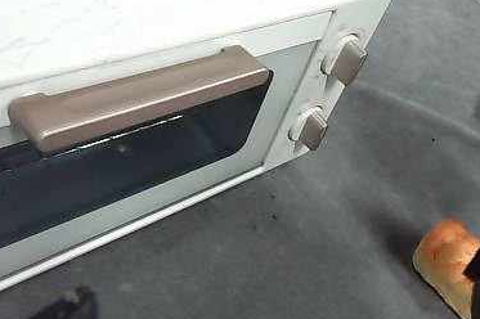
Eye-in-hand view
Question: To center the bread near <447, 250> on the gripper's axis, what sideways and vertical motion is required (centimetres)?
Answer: It's 13.7 cm to the right and 17.7 cm down.

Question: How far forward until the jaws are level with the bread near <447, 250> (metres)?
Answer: 0.339 m in the pointing direction.

